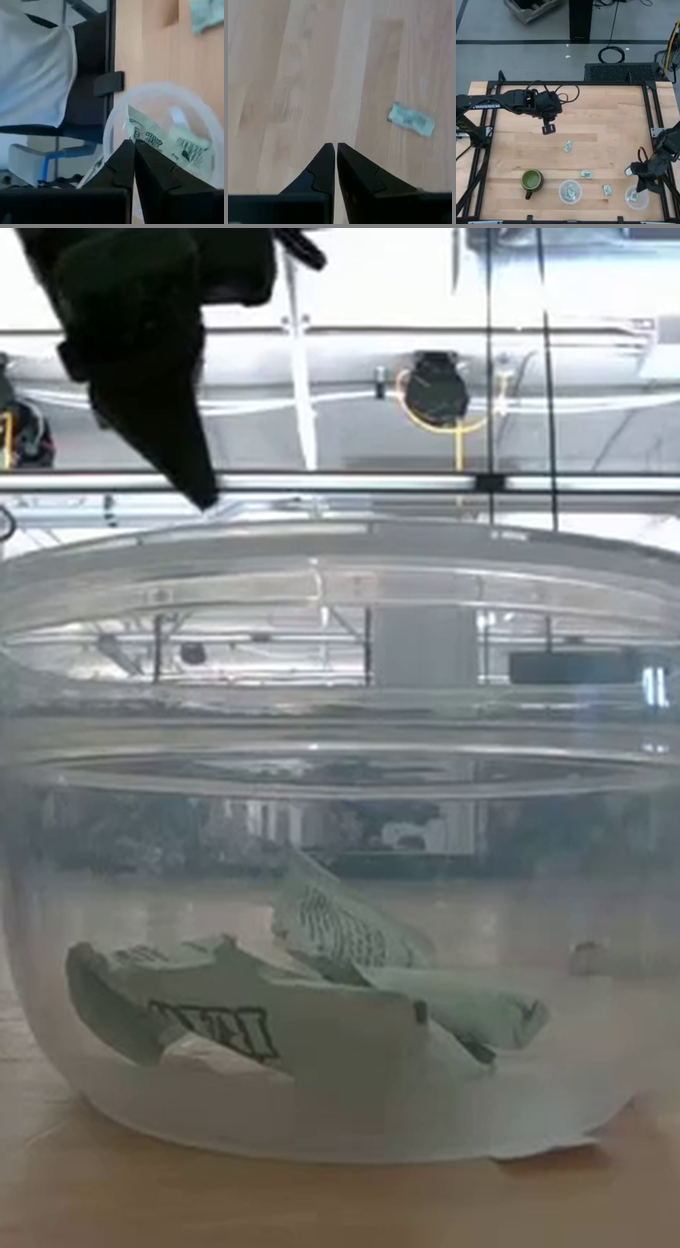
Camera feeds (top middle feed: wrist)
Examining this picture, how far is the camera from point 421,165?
0.29 metres

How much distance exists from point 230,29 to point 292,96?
17.4 centimetres

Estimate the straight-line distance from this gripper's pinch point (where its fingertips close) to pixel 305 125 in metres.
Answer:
0.20

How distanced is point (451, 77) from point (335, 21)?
0.20 meters

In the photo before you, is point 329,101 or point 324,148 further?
point 329,101

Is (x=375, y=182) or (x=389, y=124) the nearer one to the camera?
(x=375, y=182)

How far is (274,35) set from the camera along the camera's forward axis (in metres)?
0.33

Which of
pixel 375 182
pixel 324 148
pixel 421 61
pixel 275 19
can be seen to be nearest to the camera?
pixel 375 182

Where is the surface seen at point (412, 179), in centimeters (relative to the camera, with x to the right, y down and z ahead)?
(9.7, 9.2, 28.6)

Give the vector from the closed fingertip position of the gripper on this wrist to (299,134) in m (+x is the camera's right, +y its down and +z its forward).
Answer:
(-0.059, 0.014, 0.192)

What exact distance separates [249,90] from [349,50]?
0.17 meters

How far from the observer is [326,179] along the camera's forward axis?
66 mm

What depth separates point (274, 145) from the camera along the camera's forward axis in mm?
301

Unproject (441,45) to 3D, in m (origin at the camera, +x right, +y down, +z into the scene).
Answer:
(0.148, -0.097, 0.316)

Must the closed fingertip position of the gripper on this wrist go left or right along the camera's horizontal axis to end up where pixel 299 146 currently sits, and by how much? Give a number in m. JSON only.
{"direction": "left", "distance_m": 0.057}

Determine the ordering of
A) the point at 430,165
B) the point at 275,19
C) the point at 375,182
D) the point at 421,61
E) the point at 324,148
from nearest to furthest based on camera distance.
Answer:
the point at 375,182
the point at 324,148
the point at 430,165
the point at 421,61
the point at 275,19

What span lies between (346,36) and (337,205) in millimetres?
257

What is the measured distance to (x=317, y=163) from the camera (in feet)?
0.26

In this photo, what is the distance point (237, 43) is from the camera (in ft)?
1.09

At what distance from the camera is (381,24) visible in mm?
327

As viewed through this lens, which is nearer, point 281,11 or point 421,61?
point 421,61

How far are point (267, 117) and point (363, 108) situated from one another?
14.9 centimetres

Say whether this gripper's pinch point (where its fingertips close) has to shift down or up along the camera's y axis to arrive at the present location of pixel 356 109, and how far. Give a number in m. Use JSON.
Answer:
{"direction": "up", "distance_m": 0.024}

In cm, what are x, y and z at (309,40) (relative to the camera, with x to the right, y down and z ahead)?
(-5.0, -11.7, 32.8)

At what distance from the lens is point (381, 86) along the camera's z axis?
0.31m

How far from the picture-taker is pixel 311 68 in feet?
1.05

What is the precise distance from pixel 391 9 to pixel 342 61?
11.3 cm
